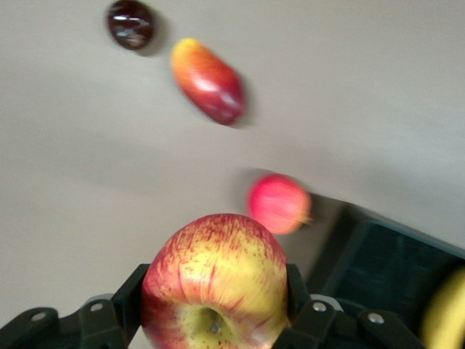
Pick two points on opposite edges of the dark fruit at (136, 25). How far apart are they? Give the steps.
Actual size ≈ 5.8 cm
Endpoints: (107, 25), (155, 25)
Apparent size = 155 − 107 = 48 px
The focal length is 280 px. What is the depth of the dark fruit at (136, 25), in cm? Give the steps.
Distance = focal length × actual size ÷ apparent size = 280 × 5.8 ÷ 48 = 33.8 cm
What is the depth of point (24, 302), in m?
0.51
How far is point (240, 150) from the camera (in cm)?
40.5
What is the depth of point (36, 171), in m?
0.45
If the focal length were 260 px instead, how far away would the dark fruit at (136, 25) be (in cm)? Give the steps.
Distance = focal length × actual size ÷ apparent size = 260 × 5.8 ÷ 48 = 31.4 cm
